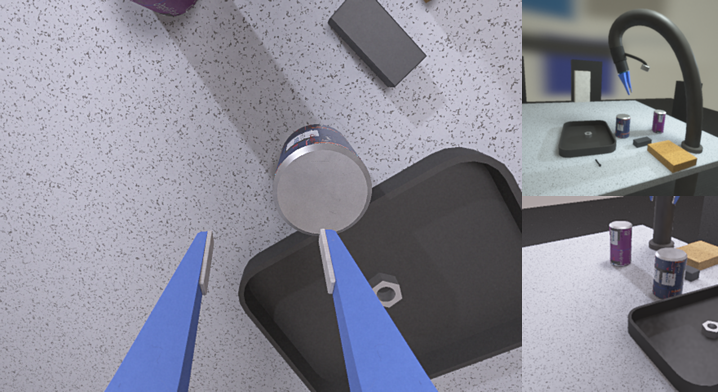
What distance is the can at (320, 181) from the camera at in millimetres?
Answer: 236
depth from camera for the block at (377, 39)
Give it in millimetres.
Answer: 273
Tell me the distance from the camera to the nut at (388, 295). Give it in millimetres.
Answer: 376
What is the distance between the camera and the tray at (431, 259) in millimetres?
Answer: 362
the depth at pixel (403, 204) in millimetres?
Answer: 344
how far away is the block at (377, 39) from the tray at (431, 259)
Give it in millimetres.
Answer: 241
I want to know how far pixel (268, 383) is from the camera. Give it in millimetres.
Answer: 460
